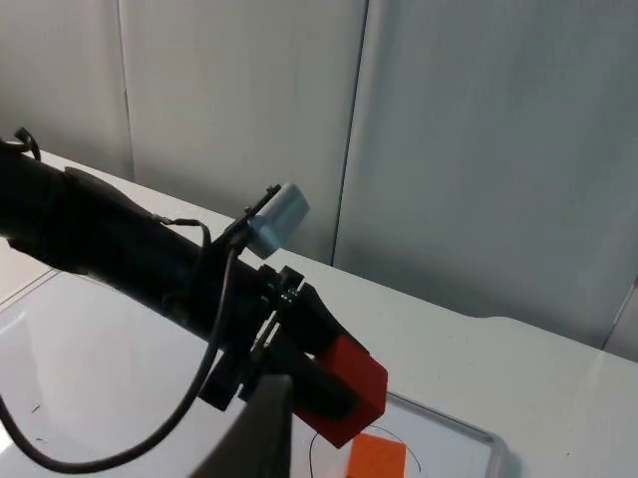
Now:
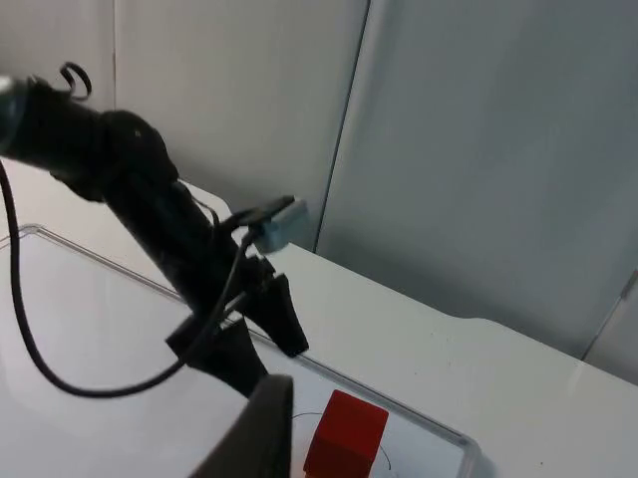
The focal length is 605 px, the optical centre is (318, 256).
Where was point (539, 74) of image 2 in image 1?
[533, 78]
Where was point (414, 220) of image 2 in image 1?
[425, 226]
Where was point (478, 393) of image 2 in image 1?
[501, 391]
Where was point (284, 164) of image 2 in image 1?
[295, 183]
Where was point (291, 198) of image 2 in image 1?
moved
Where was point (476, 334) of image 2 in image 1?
[495, 332]
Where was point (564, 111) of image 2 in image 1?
[561, 111]
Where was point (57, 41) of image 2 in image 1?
[68, 83]
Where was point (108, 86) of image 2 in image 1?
[120, 122]
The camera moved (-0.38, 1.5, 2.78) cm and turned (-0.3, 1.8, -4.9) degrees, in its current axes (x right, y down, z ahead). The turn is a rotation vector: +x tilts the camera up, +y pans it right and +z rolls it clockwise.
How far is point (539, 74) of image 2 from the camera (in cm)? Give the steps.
In image 1: (533, 78)
Lens distortion: small
Corrected for the turn = (533, 78) rotated by (0.3, -1.8, 4.9) degrees = (526, 95)
Parallax in y = 95 - 74 = 21 px
Pixels from centre = 95 - 256 = -161 px
Depth = (focal length * move down - pixels from centre * move ahead) / parallax = (605 * 1.5 - (-161) * 2.78) / 21 = (907.5 - (-447.58)) / 21 = 1355.08 / 21 = 64.5 cm
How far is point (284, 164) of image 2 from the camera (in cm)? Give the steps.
In image 1: (295, 183)
Lens distortion: small
Corrected for the turn = (295, 183) rotated by (0.3, -1.8, 4.9) degrees = (282, 177)
Parallax in y = 177 - 164 = 13 px
Pixels from centre = 177 - 256 = -79 px
Depth = (focal length * move down - pixels from centre * move ahead) / parallax = (605 * 1.5 - (-79) * 2.78) / 13 = (907.5 - (-219.62)) / 13 = 1127.12 / 13 = 86.7 cm
